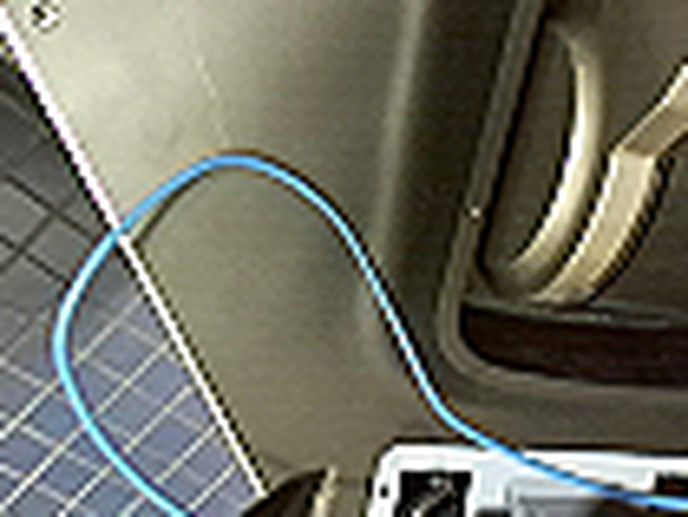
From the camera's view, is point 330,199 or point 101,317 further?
point 101,317

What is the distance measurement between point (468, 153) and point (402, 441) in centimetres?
15.7

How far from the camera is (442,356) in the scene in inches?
11.30

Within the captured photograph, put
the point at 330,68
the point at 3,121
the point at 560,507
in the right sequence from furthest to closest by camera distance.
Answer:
the point at 3,121 > the point at 560,507 > the point at 330,68

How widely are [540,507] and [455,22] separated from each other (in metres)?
0.255

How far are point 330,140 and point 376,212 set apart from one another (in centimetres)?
3.9

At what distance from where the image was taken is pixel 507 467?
1.035 feet

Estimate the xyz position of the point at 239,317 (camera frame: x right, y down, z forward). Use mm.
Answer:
(-48, 27, 277)

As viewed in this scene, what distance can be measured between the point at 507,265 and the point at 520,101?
0.067 meters

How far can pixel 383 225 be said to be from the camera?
0.899ft

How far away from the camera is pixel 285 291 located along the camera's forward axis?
0.907 feet

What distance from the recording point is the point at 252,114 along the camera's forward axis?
0.258m

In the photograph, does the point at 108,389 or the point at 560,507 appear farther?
the point at 108,389

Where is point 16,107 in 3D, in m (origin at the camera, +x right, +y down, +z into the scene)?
(-0.279, -0.129, 0.541)

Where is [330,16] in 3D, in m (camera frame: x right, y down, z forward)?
(-0.005, -0.103, 0.254)

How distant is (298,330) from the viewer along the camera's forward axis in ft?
0.926

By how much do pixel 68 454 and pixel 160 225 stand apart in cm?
51.5

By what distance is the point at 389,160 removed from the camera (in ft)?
0.881

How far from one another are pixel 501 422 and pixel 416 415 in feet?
0.160

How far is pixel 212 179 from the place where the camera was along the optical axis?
26.0 centimetres

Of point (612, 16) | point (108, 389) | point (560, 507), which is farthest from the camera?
point (108, 389)

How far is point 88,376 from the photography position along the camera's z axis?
634 millimetres

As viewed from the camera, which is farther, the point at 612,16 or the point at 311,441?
the point at 311,441
